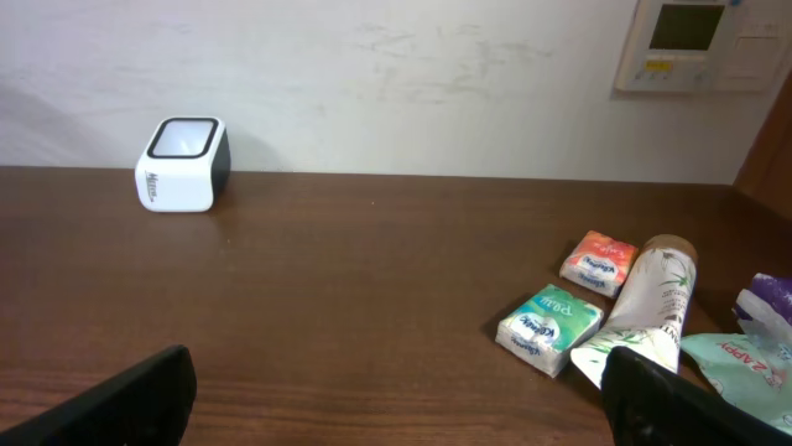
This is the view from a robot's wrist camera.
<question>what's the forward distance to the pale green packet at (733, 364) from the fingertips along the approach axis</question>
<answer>14.5 centimeters</answer>
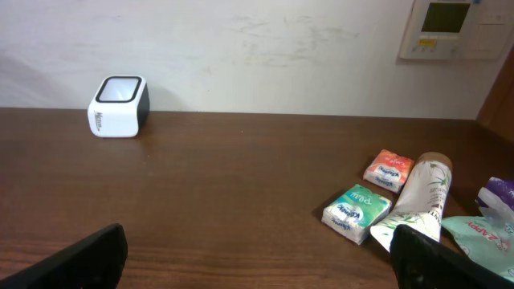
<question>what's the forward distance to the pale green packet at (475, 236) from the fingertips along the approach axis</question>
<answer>14.5 centimeters</answer>
